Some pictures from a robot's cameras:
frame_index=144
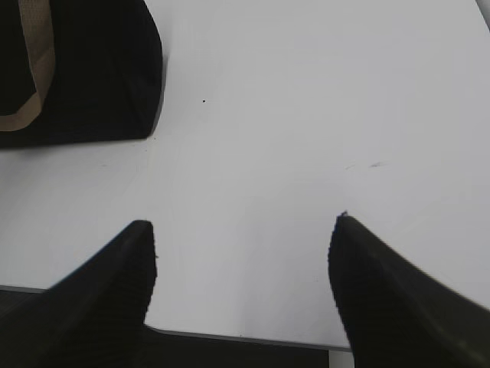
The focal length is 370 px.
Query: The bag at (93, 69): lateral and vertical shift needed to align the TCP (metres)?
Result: left: 0.145, up: 0.008
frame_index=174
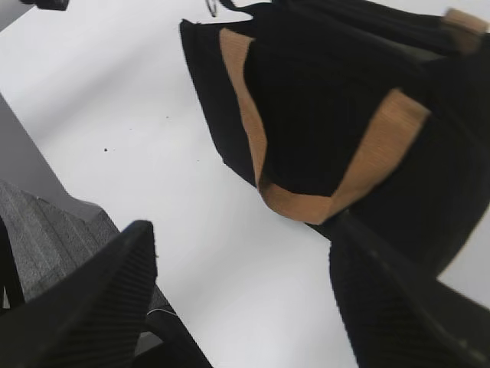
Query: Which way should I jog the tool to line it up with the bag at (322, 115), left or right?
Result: right
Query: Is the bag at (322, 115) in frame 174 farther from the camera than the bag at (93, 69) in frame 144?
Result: No.
